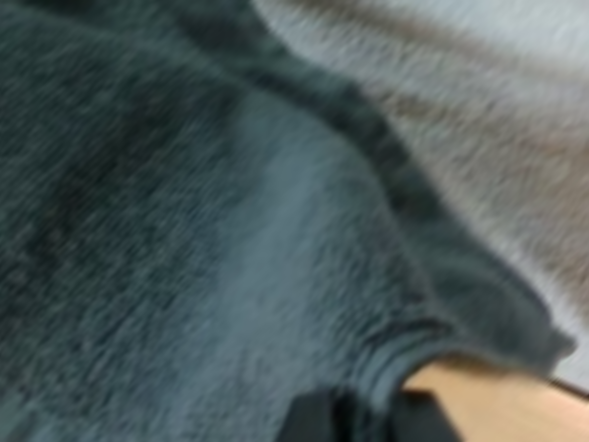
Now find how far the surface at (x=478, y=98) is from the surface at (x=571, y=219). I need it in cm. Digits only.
7.1

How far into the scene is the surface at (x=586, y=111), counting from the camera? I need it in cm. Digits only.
37.9

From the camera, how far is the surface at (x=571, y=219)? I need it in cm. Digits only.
38.7

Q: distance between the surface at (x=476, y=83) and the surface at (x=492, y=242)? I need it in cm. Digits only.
7.6

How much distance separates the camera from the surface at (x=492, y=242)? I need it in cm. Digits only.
40.8

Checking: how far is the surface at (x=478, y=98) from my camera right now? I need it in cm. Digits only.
40.4

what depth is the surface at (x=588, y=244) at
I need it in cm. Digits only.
38.4

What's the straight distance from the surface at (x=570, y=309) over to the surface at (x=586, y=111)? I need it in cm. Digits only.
9.1

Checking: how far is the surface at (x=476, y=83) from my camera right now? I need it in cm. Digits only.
40.3

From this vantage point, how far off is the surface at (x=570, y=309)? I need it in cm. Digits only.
39.1

